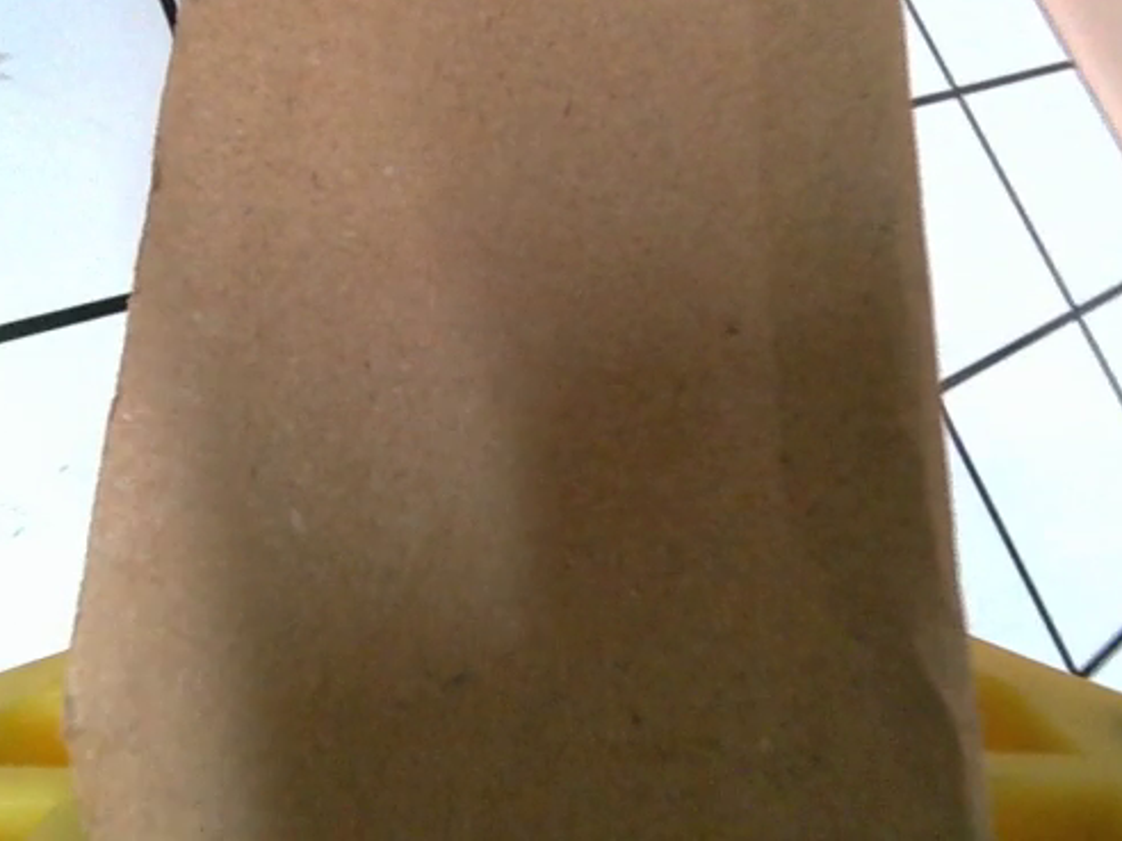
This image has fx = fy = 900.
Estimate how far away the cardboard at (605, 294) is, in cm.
5.8
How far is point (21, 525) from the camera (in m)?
0.175
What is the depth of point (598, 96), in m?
0.061
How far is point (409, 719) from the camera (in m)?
0.053
